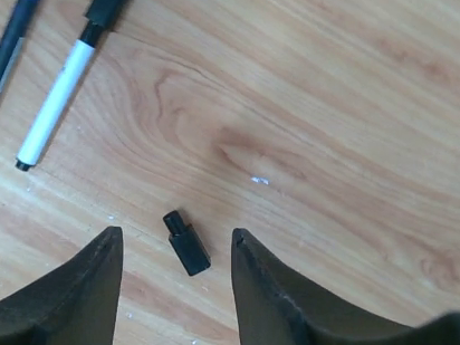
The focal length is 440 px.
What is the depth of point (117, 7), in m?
0.202
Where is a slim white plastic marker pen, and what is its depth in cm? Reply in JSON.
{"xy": [109, 0], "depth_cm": 20.0}
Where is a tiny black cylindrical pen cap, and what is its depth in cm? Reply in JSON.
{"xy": [187, 243], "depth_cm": 22.4}
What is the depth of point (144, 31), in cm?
21.3
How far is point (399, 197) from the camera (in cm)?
22.5
